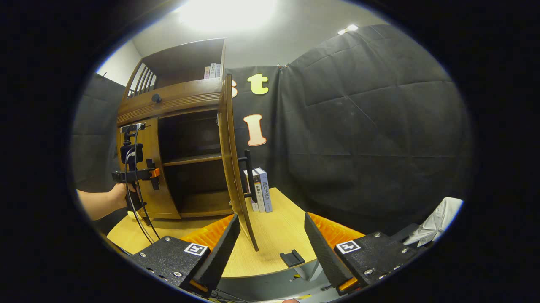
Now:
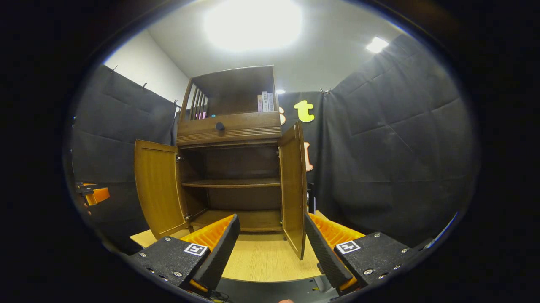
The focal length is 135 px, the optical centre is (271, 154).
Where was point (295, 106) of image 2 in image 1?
[248, 79]
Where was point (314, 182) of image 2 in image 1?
[268, 156]
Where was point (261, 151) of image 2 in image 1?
[209, 124]
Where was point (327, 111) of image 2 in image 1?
[282, 83]
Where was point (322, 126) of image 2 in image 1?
[276, 98]
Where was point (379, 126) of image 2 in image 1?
[337, 96]
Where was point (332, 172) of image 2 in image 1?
[286, 146]
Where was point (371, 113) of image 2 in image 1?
[329, 84]
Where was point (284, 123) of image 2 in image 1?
[235, 95]
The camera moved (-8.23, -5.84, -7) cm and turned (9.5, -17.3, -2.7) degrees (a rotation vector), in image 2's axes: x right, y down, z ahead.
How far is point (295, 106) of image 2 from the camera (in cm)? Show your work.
Same point in image 1: (248, 79)
Lens distortion: too large to triangulate
Depth by eye ≈ 138.9 cm
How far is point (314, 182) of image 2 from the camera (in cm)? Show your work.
Same point in image 1: (268, 156)
Lens distortion: too large to triangulate
Depth by eye ≈ 124.9 cm
